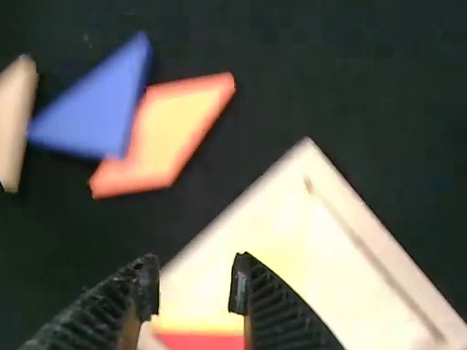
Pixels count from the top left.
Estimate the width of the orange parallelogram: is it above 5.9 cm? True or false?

false

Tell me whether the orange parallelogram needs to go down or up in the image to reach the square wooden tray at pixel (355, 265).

down

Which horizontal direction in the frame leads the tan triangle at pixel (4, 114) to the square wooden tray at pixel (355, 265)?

right

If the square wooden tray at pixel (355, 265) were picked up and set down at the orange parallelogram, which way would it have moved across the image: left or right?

left

